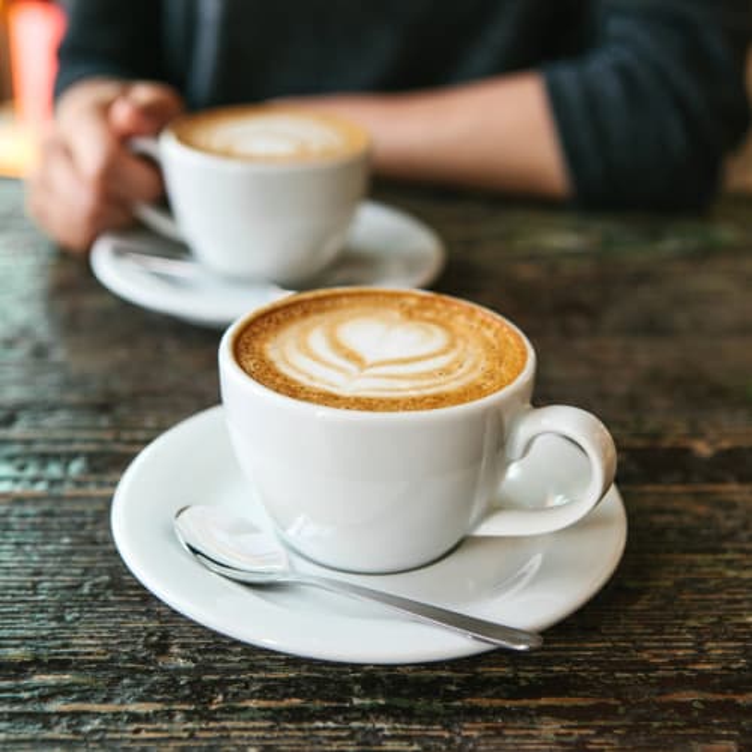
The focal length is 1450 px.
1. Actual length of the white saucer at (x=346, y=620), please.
My estimate is 143 millimeters.
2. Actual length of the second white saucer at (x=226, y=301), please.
My estimate is 160 millimeters.
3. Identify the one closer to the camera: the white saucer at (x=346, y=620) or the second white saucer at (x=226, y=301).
The white saucer is the nearer one.
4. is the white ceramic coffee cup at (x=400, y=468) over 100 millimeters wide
no
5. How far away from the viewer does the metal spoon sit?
Depth: 428 millimeters.
